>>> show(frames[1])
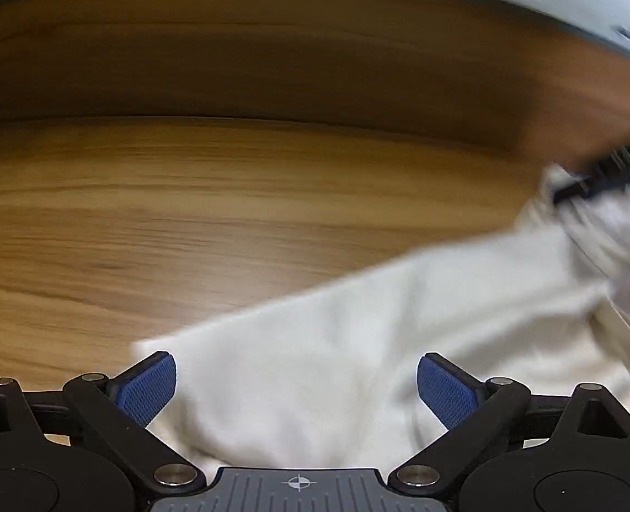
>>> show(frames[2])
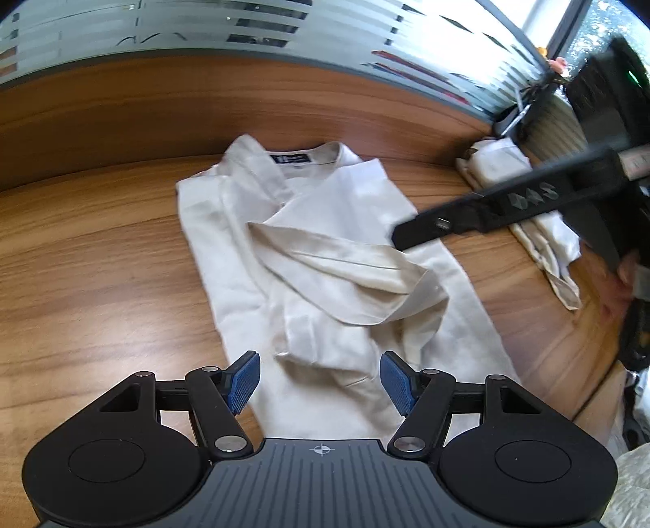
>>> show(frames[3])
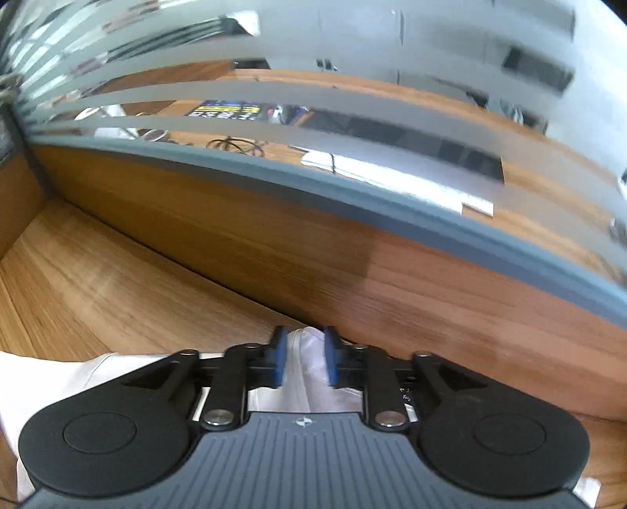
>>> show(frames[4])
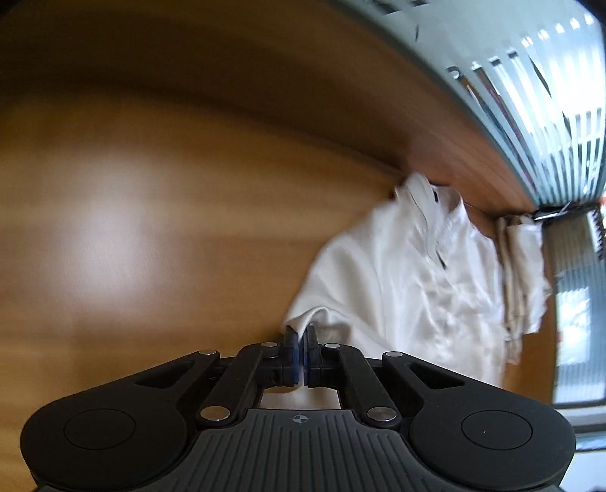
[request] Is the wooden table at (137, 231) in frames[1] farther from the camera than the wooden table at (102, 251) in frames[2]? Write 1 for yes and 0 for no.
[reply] 1
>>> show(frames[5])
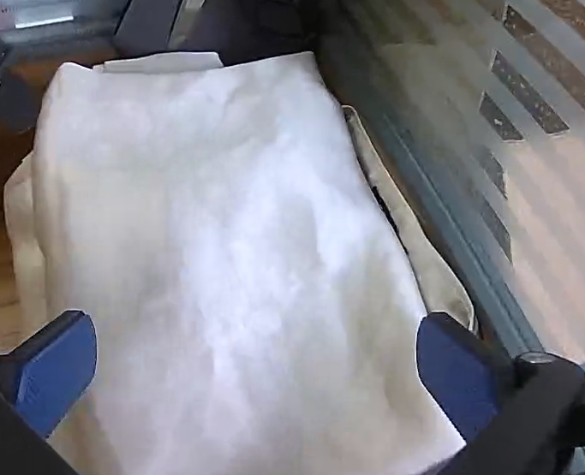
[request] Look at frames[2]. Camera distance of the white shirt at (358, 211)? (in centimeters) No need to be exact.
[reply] 33 centimetres
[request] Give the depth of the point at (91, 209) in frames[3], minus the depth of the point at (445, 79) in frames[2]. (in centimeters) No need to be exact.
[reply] -5 centimetres
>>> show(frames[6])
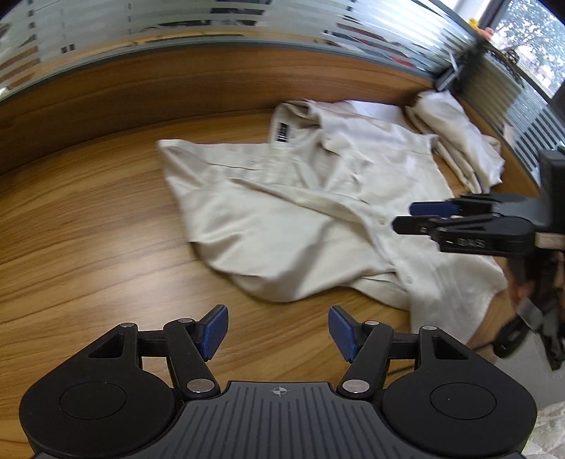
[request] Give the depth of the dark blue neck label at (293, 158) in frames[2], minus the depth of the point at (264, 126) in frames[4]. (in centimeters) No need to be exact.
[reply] 12 centimetres
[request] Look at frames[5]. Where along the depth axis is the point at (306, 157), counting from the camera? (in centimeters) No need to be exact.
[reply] 28 centimetres
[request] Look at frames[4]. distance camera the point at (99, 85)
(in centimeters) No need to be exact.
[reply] 15 centimetres
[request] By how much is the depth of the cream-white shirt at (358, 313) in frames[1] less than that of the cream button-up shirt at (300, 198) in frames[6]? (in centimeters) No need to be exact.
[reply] 11 centimetres
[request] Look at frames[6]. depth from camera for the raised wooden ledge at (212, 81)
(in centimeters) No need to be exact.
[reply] 35 centimetres
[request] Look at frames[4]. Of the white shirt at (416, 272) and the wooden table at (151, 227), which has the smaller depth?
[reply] The wooden table
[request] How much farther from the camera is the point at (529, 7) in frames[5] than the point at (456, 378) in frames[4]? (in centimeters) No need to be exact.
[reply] 12 centimetres
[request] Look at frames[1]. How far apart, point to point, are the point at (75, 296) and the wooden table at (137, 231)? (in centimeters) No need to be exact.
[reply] 6 centimetres
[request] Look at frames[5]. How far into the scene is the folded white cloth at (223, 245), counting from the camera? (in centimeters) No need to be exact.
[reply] 25 centimetres
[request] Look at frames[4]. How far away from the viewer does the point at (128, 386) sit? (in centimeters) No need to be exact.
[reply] 6 centimetres
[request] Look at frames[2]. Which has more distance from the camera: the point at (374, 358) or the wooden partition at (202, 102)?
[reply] The wooden partition at (202, 102)
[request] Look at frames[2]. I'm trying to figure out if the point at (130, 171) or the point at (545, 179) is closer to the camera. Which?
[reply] The point at (545, 179)
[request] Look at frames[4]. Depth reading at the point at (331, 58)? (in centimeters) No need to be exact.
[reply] 18 centimetres
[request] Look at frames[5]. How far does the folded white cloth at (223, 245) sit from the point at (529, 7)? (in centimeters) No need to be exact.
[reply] 14 centimetres
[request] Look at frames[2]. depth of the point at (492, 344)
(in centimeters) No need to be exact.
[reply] 27 centimetres
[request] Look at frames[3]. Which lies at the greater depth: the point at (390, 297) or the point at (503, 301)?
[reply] The point at (390, 297)
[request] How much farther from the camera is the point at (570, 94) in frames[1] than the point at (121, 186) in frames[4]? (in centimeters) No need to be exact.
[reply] 12 centimetres
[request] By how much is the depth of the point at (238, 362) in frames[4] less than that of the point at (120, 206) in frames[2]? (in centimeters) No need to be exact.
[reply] 15 centimetres
